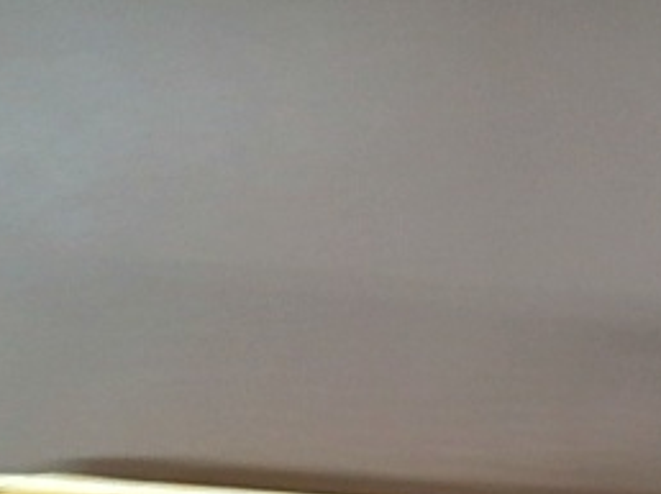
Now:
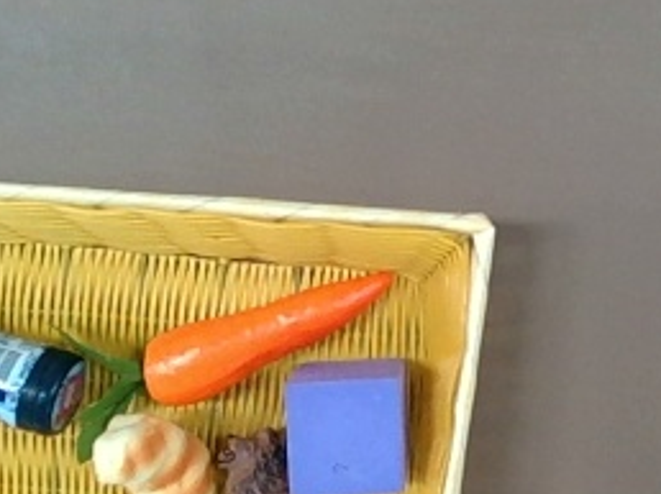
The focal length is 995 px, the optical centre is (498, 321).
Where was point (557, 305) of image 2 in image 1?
out of view
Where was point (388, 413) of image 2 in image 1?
out of view
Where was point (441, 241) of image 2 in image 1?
out of view
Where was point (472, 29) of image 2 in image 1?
out of view
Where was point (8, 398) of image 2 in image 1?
out of view
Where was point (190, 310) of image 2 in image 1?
out of view
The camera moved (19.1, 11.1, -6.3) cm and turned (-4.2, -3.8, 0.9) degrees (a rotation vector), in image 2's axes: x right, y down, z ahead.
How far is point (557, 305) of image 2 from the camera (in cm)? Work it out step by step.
In image 1: out of view, so can't triangulate
Depth by eye ≈ 56.1 cm
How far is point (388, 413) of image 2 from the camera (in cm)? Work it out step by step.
In image 1: out of view, so can't triangulate
Depth by eye ≈ 50.9 cm
